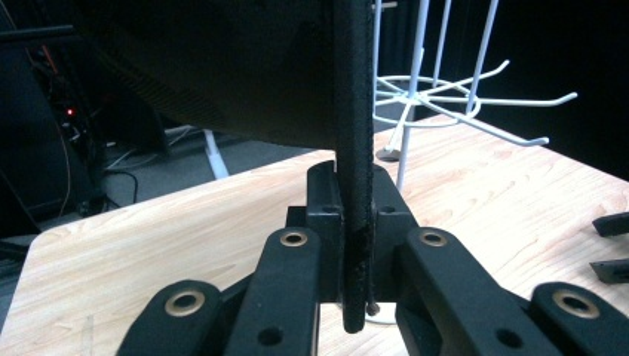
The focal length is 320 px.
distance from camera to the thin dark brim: 0.078 m
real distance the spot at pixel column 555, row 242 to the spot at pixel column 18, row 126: 1.599 m
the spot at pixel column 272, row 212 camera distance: 0.461 m
